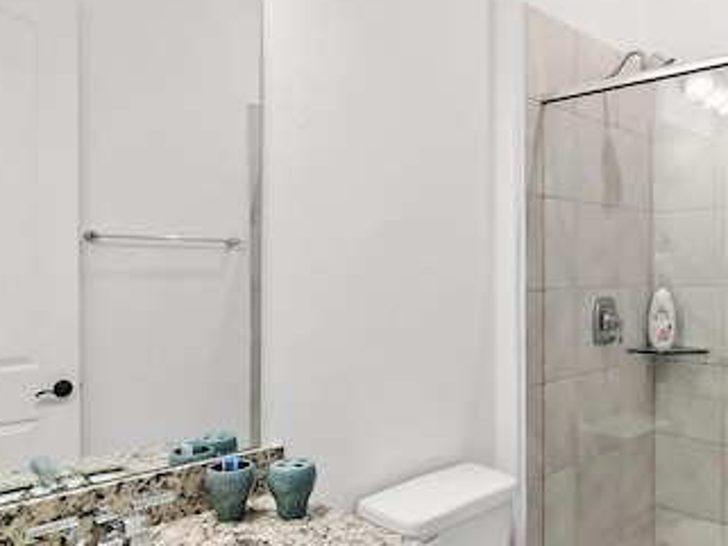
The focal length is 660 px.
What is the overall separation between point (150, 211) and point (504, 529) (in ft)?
3.58

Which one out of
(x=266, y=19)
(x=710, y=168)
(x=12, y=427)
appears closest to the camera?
(x=12, y=427)

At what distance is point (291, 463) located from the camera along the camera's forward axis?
49.3 inches

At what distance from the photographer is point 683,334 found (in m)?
1.89

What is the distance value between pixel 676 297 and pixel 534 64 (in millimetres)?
818

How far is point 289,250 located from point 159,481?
50 centimetres

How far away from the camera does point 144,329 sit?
1266mm

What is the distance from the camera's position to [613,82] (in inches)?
71.6

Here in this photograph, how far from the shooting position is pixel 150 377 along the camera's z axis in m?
1.27

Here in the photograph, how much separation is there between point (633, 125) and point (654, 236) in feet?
1.12

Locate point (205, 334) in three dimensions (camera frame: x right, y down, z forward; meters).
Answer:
(-0.29, 0.12, 1.32)

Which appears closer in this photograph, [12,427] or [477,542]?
[12,427]

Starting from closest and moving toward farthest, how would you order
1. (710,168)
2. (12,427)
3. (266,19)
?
(12,427) → (266,19) → (710,168)

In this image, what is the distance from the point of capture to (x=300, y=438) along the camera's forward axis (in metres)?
1.43

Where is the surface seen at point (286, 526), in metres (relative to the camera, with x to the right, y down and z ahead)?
(-0.13, 0.45, 1.19)

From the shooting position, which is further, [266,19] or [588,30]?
[588,30]

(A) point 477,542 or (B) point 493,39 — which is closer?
(A) point 477,542

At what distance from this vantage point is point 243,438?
135 centimetres

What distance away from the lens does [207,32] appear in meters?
1.32

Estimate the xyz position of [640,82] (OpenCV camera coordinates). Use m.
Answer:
(0.79, -0.55, 1.80)

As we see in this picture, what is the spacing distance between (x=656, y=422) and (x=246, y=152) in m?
1.51

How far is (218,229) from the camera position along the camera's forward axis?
1.33m

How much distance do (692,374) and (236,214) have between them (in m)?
1.43
